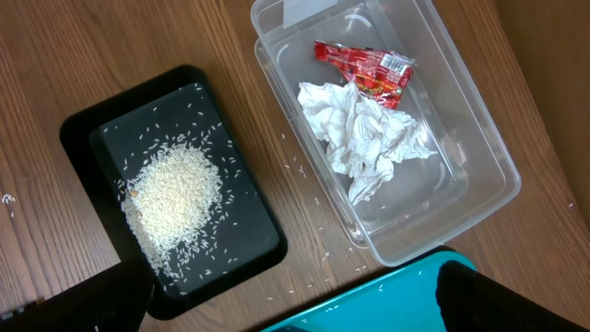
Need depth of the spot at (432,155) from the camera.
about 42.6 cm
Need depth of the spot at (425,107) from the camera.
about 42.1 cm
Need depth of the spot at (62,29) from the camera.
about 38.7 cm
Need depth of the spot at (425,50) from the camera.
about 37.4 cm
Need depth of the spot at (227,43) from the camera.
about 40.6 cm
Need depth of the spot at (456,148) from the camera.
about 41.3 cm
